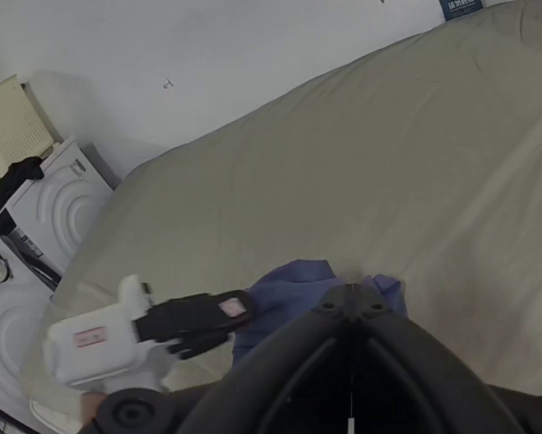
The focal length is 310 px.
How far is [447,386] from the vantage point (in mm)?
55

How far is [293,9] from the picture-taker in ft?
3.334

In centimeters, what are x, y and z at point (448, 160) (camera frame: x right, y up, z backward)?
(27.9, 8.3, -43.7)

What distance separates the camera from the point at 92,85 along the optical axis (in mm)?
1348

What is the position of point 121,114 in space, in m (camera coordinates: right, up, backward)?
(-0.766, 0.458, -1.430)

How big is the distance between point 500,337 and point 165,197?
94.7 cm

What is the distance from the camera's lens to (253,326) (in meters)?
0.321

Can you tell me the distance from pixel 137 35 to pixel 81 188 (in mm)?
753

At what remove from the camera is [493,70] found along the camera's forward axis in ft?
1.675

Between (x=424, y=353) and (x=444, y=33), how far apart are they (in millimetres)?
1106

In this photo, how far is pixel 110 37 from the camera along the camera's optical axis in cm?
117.8

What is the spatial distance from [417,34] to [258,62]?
66.6 cm

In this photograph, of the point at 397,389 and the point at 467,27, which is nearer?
the point at 397,389

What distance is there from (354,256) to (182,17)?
46.53 inches

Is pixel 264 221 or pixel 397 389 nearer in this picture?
pixel 397 389

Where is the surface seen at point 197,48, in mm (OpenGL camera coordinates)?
(-341, 667, -1173)

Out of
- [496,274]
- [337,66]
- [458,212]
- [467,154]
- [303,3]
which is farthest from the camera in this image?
[337,66]

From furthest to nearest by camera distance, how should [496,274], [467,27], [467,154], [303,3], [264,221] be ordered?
[303,3] > [467,27] > [264,221] > [467,154] > [496,274]

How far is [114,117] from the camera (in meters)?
1.450

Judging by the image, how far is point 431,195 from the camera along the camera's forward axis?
415mm

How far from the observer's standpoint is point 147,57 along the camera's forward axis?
4.018ft

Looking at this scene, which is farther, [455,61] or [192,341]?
[455,61]

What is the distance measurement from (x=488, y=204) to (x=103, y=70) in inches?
62.92
